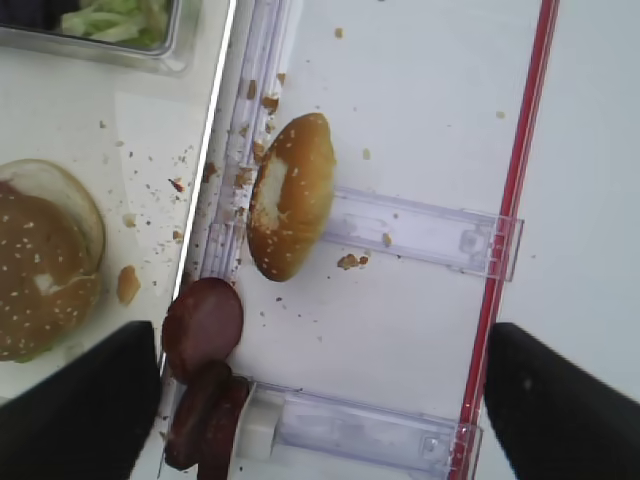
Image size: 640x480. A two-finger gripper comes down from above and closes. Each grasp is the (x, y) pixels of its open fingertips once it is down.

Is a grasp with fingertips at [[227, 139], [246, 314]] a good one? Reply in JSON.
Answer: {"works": false, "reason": "slips"}

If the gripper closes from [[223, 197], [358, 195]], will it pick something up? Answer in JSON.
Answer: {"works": true}

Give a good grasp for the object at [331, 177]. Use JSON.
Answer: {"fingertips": [[227, 195], [353, 203]]}

